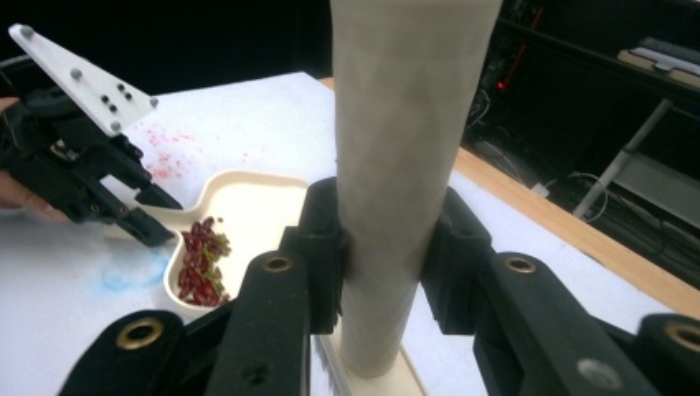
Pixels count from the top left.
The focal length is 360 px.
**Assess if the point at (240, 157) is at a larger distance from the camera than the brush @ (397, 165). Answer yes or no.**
yes

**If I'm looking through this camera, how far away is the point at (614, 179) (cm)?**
about 141.8 centimeters

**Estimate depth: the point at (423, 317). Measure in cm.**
about 30.6 centimeters

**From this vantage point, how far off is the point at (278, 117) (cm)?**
about 52.8 centimeters

